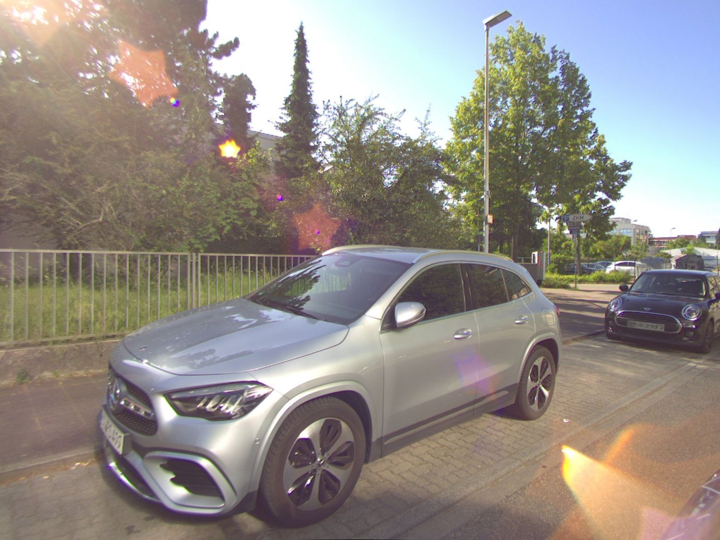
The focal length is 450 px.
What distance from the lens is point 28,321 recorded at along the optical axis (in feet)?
18.1

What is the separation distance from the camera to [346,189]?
11.8 metres

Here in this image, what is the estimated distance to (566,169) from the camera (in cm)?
2138

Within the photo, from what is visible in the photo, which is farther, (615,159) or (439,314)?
(615,159)

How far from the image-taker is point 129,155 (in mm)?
8991

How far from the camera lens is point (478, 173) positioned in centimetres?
2413

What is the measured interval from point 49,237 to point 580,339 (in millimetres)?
10772

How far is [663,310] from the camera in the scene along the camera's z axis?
8.20 m

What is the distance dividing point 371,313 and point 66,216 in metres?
7.12

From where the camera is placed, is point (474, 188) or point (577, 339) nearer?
point (577, 339)

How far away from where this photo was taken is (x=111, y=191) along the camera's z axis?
7.97m

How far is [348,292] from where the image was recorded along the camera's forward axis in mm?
4766

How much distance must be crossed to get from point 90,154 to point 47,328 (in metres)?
4.22

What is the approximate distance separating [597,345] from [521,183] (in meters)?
17.8

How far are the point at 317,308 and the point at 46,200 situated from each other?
636 centimetres

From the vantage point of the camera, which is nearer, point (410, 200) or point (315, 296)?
point (315, 296)

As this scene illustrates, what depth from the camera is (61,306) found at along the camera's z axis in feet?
19.6

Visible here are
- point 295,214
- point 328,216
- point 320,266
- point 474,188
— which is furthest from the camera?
point 474,188

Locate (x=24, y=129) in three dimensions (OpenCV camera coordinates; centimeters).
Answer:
(-505, -203, 667)

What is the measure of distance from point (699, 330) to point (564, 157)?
1578 cm

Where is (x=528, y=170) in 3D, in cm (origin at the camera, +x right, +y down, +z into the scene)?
(878, -500, 2330)

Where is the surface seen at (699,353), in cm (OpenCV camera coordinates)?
(601, 142, 796)

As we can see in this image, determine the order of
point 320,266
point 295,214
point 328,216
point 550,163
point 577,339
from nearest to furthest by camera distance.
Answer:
point 320,266 → point 577,339 → point 295,214 → point 328,216 → point 550,163
